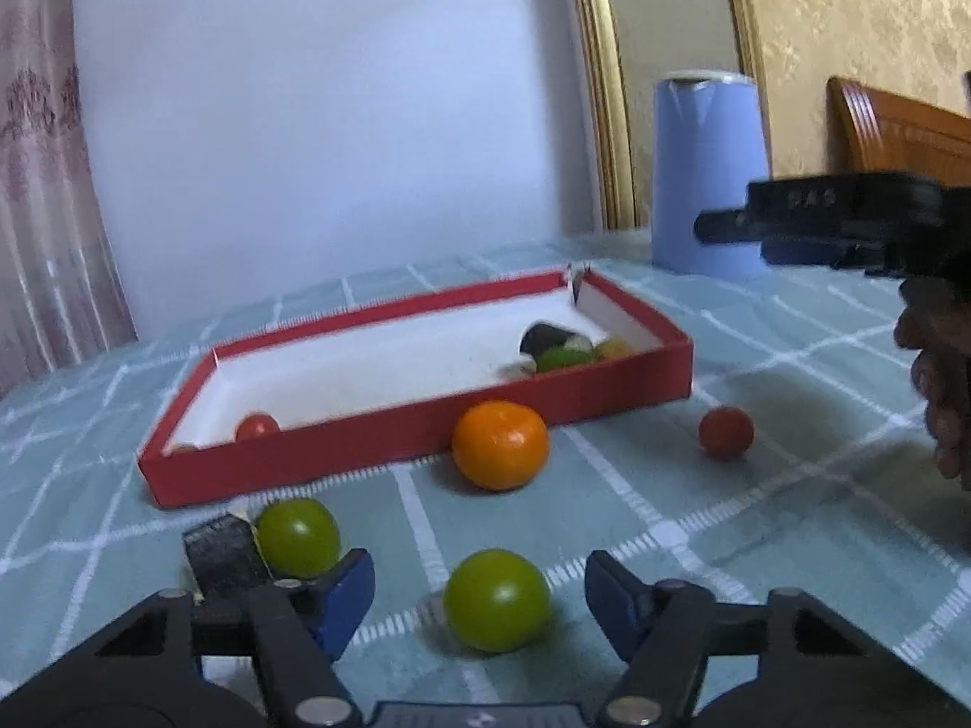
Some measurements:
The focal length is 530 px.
1. If a laser pointer held at the small red tomato located at [725, 428] put its dot on the green fruit located at [496, 598], in which direction across the image was it shining, left or right?
a: left b: right
a: left
2. Which way do you tap the small red tomato located at [725, 428], right or left in this view, to open the gap between it and the green fruit located at [496, 598]?
a: left b: right
b: right
3. If your eyes travel up the frame, which of the green fruit located at [496, 598] or the small red tomato located at [725, 428] is the final one they meet?
a: the green fruit b: the small red tomato
b: the small red tomato
4. Suppose a radar at the camera lens pinged once. Would the echo off the small red tomato located at [725, 428] arrive after the echo off the green fruit located at [496, 598]?
a: no b: yes
b: yes
